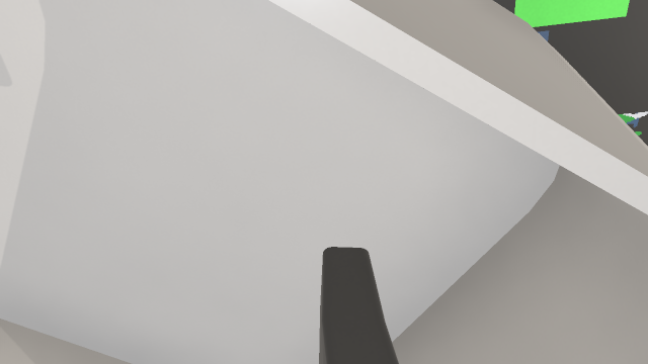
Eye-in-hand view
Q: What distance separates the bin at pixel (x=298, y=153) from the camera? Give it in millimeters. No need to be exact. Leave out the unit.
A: 153
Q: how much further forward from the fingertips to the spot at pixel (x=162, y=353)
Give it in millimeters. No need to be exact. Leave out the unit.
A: 52
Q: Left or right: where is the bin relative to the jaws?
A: right
